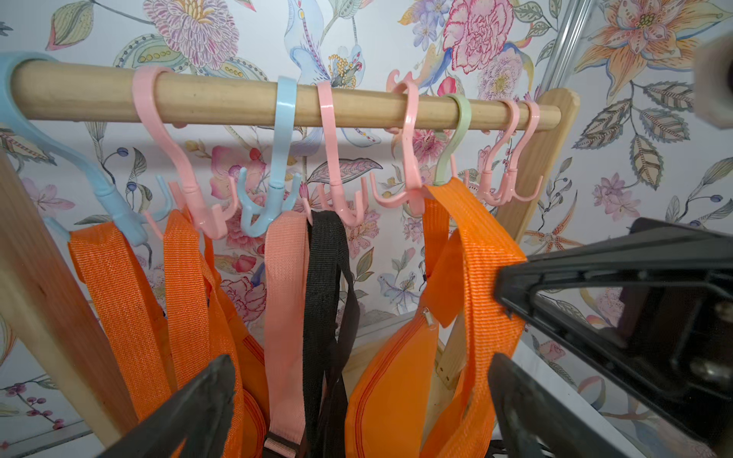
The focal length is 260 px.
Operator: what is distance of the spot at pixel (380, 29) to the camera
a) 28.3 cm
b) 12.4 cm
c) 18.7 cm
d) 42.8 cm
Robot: d)
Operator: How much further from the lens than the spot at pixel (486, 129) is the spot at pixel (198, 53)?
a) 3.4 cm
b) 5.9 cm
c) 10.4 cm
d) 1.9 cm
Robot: b)
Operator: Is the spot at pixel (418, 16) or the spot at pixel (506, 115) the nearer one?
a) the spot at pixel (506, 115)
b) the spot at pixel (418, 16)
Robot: a)
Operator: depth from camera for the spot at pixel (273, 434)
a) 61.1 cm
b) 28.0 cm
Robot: b)
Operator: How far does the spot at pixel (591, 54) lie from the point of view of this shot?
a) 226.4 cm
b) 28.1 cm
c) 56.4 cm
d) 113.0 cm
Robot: c)
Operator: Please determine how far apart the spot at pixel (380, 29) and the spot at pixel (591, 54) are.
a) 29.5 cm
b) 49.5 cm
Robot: b)
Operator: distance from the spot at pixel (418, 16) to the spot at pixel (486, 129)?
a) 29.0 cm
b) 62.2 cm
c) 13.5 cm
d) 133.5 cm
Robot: a)
